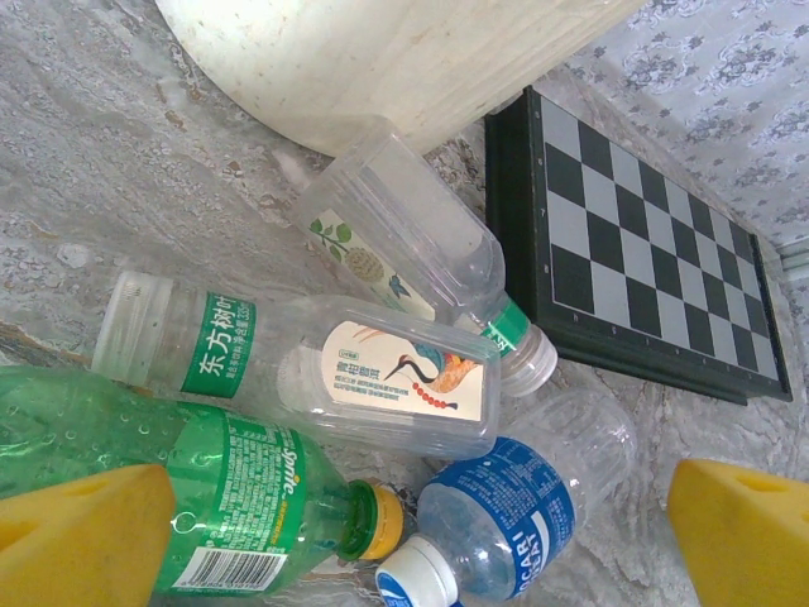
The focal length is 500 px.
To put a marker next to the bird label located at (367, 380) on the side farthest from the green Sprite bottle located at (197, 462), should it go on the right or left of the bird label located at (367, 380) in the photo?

Right.

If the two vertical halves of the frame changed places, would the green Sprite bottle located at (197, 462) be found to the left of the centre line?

No.

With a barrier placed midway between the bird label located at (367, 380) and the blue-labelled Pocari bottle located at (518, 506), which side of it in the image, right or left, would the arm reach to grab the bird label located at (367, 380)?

Left.

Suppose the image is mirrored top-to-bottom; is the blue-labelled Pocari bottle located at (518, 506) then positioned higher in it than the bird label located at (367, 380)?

Yes.

